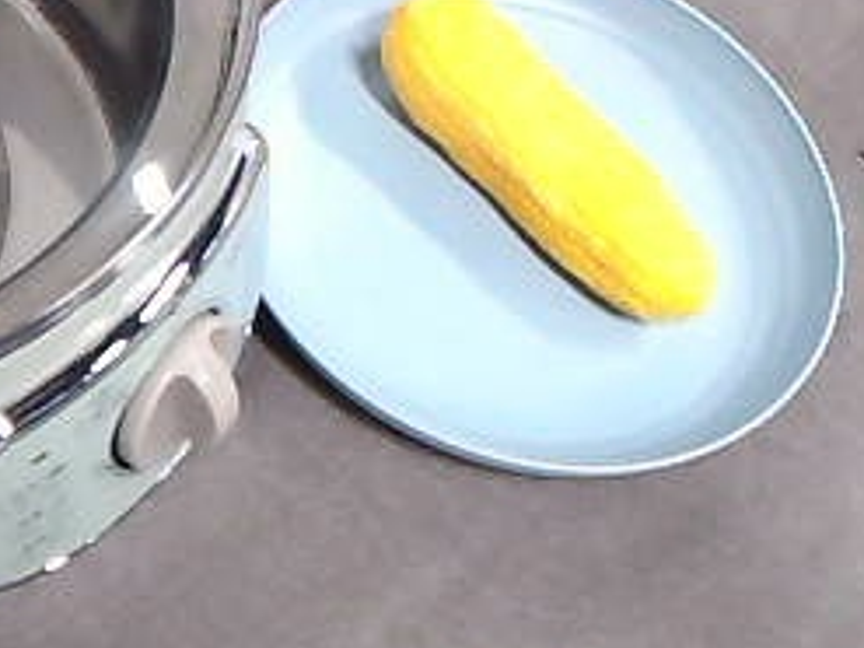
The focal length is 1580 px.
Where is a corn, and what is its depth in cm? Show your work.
Position in the image: (529, 138)
Edge pixels: (399, 9), (698, 309)
Size in pixels = √((698 - 399)² + (309 - 9)²) = 424 px
Real size ≈ 13.4 cm
Distance from the camera = focal length × real size / size in pixels = 1580 × 13.4 / 424 = 49.9 cm
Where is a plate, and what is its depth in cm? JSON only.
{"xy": [411, 292], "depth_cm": 47.7}
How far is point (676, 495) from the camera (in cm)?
47.3
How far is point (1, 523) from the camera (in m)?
0.33
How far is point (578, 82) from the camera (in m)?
0.53
